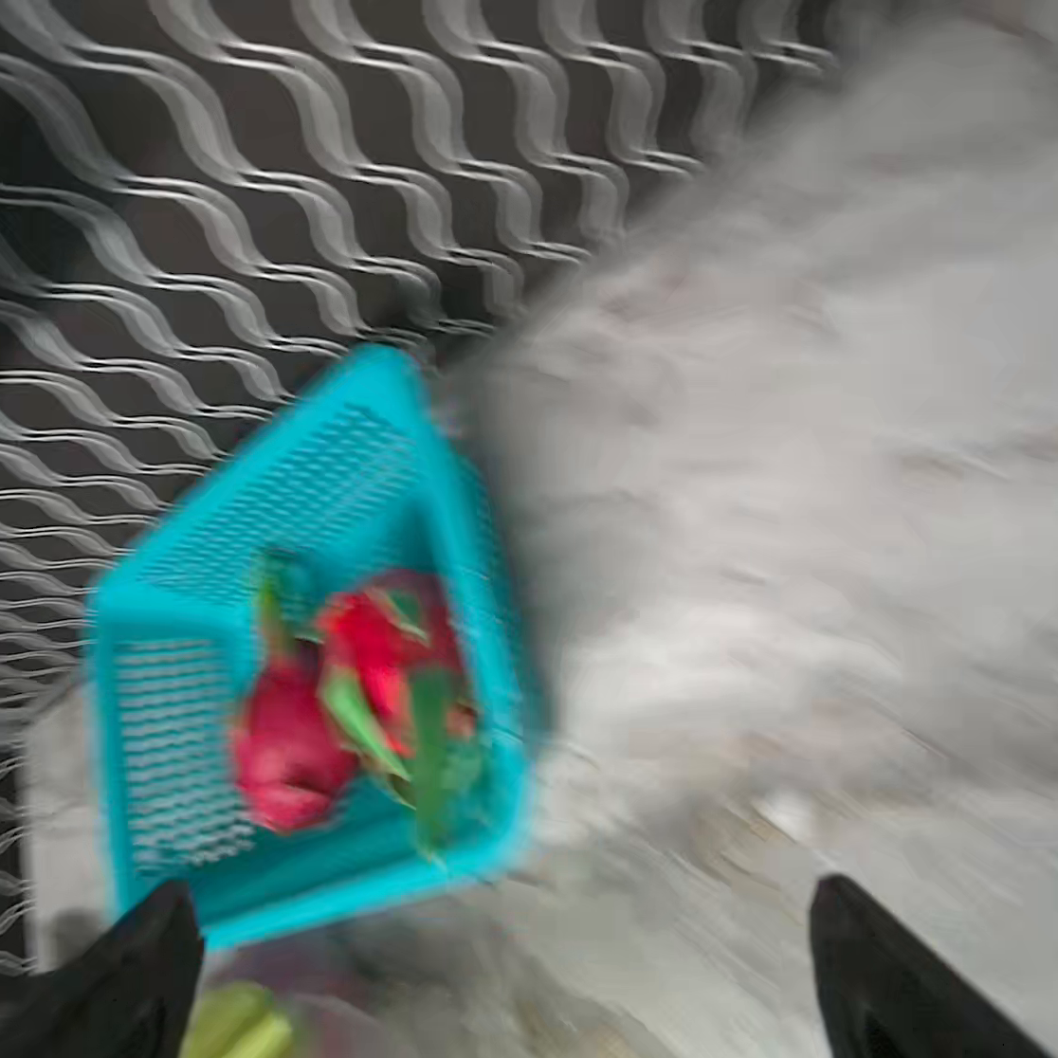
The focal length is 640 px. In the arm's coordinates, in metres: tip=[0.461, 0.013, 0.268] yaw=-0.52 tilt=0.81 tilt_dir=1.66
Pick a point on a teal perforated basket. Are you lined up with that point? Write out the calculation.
Teal perforated basket: pixel (351, 491)
Going straight down, the gripper lands at: (792, 754)
Error right in the picture ≈ -0.280 m
Error up in the picture ≈ 0.158 m
Picture right, in the arm's axes = (cos(yaw), sin(yaw)) = (cos(-0.52), sin(-0.52)) = (0.868, -0.497)
Picture up, in the arm's axes = (-sin(yaw), cos(yaw)) = (0.497, 0.868)
Move = error right × picture right + error up × picture up = -0.280 × (0.868, -0.497) + 0.158 × (0.497, 0.868) = (-0.165, 0.276) m
New position = tip + move = (0.461, 0.013) + (-0.165, 0.276) = (0.296, 0.289) m
Distance to move = √((-0.165)² + 0.276²) = 0.322 m
Lined up (within 0.02 m)? 0.322 ≥ 0.02, so no
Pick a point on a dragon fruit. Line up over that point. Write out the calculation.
Dragon fruit: pixel (294, 764)
Going straight down, the gripper lands at: (792, 754)
Error right in the picture ≈ -0.283 m
Error up in the picture ≈ -0.017 m
Picture right, in the arm's axes = (cos(yaw), sin(yaw)) = (cos(-0.52), sin(-0.52)) = (0.868, -0.497)
Picture up, in the arm's axes = (-sin(yaw), cos(yaw)) = (0.497, 0.868)
Move = error right × picture right + error up × picture up = -0.283 × (0.868, -0.497) + (-0.017) × (0.497, 0.868) = (-0.254, 0.126) m
New position = tip + move = (0.461, 0.013) + (-0.254, 0.126) = (0.207, 0.139) m
Distance to move = √((-0.254)² + 0.126²) = 0.284 m
Lined up already (within 0.02 m)? 0.284 ≥ 0.02, so no
